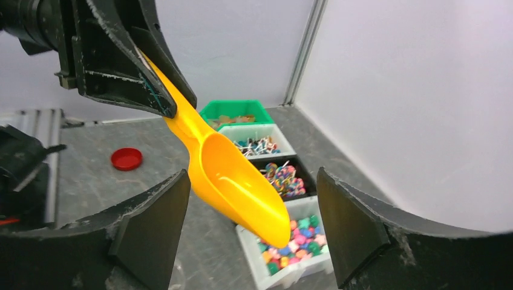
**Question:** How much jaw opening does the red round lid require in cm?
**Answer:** about 6.3 centimeters

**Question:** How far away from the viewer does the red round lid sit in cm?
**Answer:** about 59.1 centimeters

